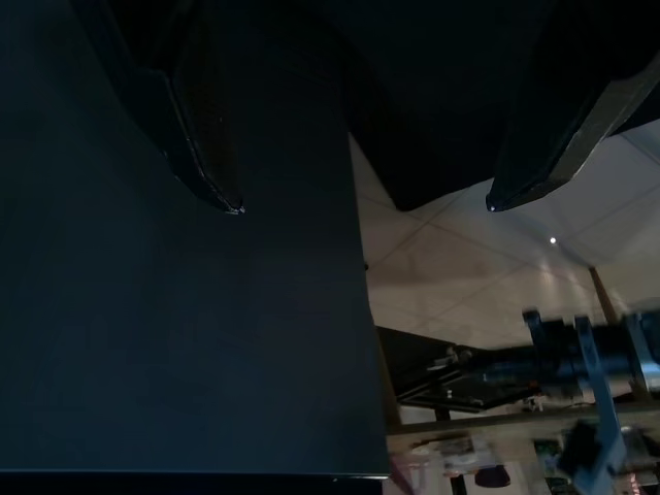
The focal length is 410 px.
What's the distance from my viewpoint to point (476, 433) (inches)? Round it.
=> 38 inches
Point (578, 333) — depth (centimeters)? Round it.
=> 40 centimeters
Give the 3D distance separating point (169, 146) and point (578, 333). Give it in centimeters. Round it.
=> 43 centimeters
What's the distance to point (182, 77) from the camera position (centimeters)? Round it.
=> 7 centimeters
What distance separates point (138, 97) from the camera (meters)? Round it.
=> 0.07 meters
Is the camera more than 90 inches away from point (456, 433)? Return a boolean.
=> false
